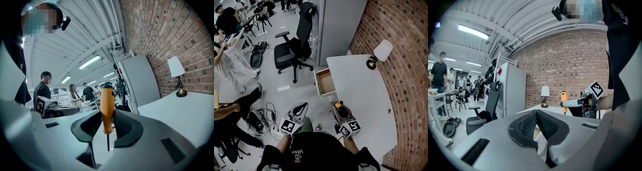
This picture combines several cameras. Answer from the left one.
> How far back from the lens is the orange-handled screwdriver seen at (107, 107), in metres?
0.09 m.
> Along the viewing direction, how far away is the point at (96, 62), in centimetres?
Its depth is about 296 cm.
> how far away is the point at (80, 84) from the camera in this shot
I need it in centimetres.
It's roughly 457 cm from the lens.
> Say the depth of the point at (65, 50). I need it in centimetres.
Roughly 138 cm.
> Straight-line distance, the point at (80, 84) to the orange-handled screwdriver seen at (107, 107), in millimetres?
It's about 5189 mm.
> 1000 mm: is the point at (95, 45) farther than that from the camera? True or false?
True.
